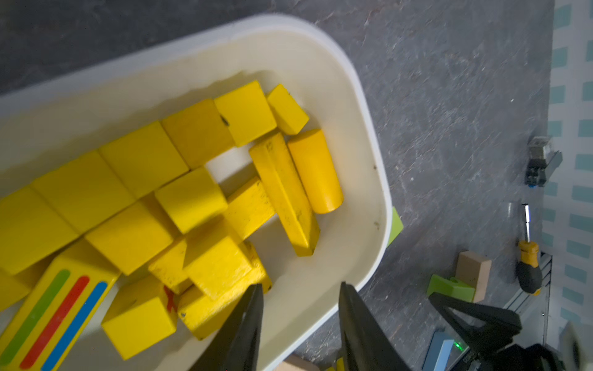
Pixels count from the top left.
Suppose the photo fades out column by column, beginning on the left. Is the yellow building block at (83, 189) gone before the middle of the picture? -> Yes
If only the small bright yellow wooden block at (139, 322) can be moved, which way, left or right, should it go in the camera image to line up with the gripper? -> Right
